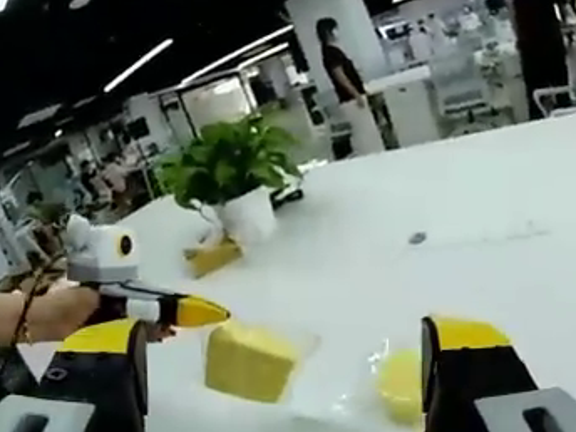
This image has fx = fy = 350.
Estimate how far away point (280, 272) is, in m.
0.705
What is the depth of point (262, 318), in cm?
56.7
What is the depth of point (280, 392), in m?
0.304
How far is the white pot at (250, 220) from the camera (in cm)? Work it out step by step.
Real size: about 13.2 cm
Edge pixels: (227, 230), (272, 209)
Apparent size = sqrt((272 - 227)^2 + (230 - 209)^2) = 50 px
Distance from the camera = focal length * real size / apparent size = 350 * 13.2 / 50 = 92.4 cm
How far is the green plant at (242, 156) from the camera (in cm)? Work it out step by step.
Real size: about 36.0 cm
Edge pixels: (161, 180), (293, 141)
Apparent size = sqrt((293 - 161)^2 + (180 - 141)^2) = 138 px
Distance from the camera = focal length * real size / apparent size = 350 * 36.0 / 138 = 91.3 cm
